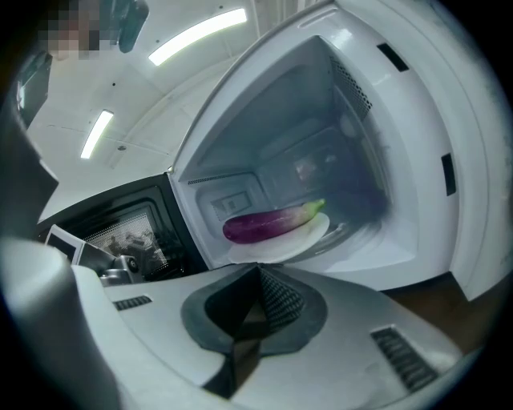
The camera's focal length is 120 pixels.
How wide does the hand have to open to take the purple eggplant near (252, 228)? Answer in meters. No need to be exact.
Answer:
That'd be about 0.03 m.
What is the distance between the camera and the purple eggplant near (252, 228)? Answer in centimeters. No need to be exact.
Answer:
Roughly 16 cm from the viewpoint.
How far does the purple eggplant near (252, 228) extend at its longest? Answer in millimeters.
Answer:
It's 138 mm long.
